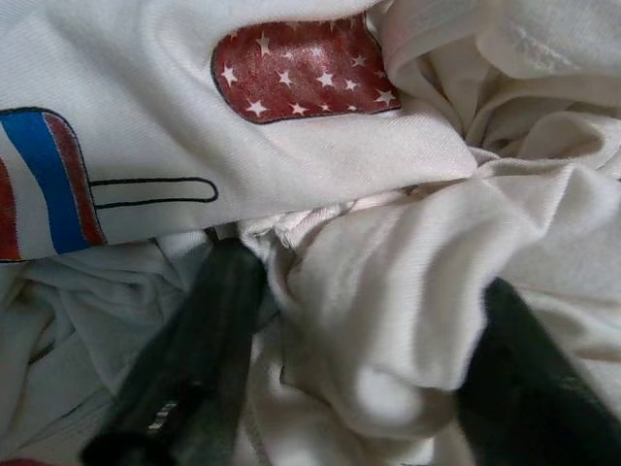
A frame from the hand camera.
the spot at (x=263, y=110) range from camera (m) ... 0.080
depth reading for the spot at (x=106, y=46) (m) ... 0.067
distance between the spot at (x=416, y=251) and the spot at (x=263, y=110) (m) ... 0.041
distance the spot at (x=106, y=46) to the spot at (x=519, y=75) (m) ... 0.075
